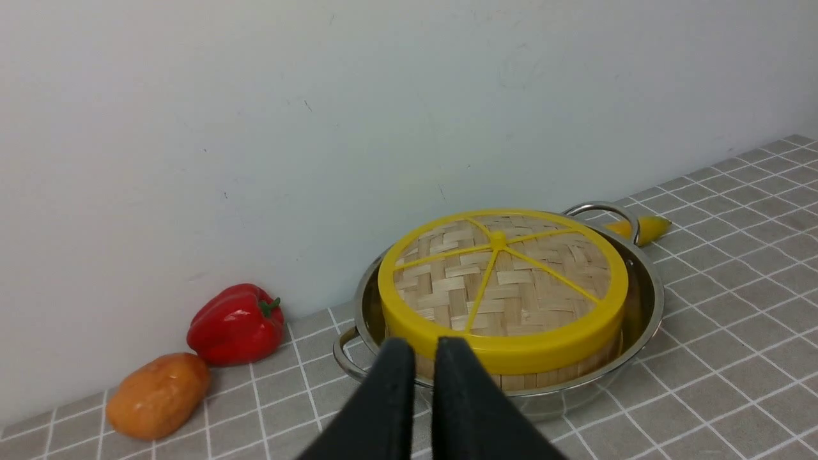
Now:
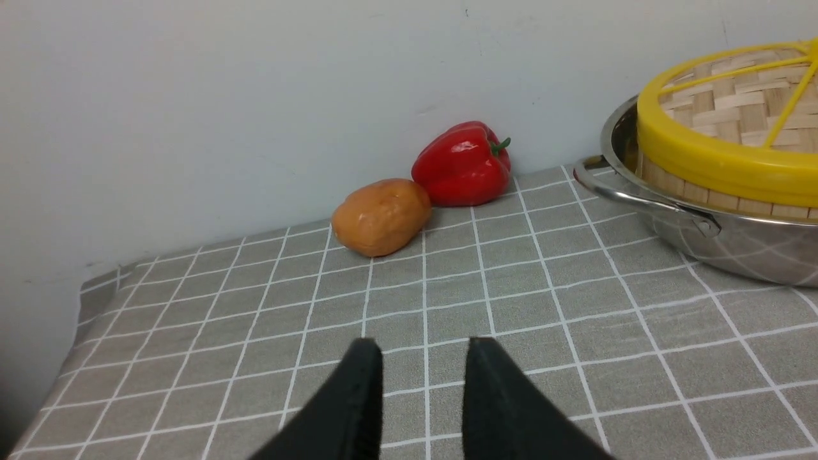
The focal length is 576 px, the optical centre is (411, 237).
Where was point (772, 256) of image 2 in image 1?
hidden
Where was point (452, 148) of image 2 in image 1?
[225, 318]
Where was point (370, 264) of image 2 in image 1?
[153, 447]
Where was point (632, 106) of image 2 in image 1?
[376, 273]
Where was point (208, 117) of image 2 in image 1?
out of view
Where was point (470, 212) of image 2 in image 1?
[249, 370]
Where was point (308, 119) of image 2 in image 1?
[68, 302]
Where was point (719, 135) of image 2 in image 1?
[436, 319]
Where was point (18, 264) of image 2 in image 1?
out of view
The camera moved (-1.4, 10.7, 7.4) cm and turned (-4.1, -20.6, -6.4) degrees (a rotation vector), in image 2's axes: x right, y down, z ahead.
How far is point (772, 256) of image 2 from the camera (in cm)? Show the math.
In image 1: hidden, so can't triangulate
Depth ~ 34.3 cm
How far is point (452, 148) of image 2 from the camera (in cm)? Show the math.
In image 1: (225, 318)
Lens distortion: small
Corrected for the turn = (225, 318) rotated by (4.1, 20.6, 6.4) degrees = (433, 264)
Parallax in y = 264 - 148 = 116 px
Pixels from centre = 264 - 237 = 27 px
Depth = (focal length * move down - pixels from centre * move ahead) / parallax = (576 * 10.7 - 27 * 7.4) / 116 = (6163.2 - 199.8) / 116 = 5963.4 / 116 = 51.4 cm
